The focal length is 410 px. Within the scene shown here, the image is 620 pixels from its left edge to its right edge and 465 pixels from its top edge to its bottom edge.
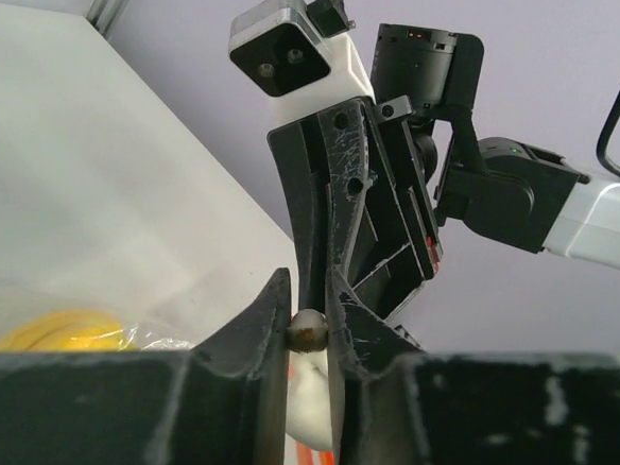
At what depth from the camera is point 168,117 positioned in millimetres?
631

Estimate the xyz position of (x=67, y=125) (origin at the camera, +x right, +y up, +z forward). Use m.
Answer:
(-0.280, 0.123, 0.474)

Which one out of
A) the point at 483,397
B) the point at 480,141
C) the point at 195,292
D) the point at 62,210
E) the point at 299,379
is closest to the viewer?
the point at 483,397

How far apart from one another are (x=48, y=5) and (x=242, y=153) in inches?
13.53

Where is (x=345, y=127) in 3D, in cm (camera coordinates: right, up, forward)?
(1.7, 5.0, 19.5)

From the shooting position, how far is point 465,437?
0.030 m

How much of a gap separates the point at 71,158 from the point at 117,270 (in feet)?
0.476

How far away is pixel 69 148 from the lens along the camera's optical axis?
45.6 cm

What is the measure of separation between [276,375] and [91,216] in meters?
0.405

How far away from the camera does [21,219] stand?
366 mm

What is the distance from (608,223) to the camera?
10.00 inches

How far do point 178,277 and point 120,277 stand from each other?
2.58 inches

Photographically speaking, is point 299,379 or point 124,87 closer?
point 299,379

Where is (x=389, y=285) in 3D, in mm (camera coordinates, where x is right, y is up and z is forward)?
(40, -26, 207)

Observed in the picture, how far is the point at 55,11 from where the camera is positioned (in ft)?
1.982

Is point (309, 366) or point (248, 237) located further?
point (248, 237)

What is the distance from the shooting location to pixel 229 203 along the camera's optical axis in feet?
1.981

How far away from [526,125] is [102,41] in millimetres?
637

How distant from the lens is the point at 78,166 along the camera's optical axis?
448 mm

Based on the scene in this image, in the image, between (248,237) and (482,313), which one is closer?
(248,237)

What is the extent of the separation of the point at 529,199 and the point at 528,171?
17 millimetres

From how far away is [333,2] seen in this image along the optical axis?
0.190 m

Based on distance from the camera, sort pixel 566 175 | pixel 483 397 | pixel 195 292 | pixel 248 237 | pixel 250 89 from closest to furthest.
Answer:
pixel 483 397 < pixel 566 175 < pixel 195 292 < pixel 248 237 < pixel 250 89
